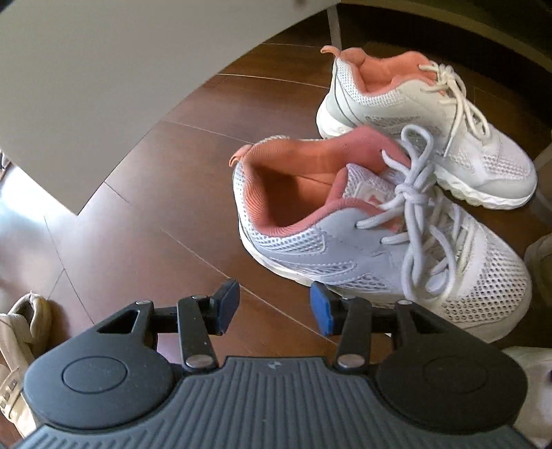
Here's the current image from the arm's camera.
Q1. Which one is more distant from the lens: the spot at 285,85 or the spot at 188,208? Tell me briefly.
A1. The spot at 285,85 lies farther out.

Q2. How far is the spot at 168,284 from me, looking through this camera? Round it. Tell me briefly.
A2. About 22 centimeters.

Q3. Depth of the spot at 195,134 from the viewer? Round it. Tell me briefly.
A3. Its depth is about 33 centimeters.

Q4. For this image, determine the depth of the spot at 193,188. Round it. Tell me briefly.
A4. That's 28 centimeters.

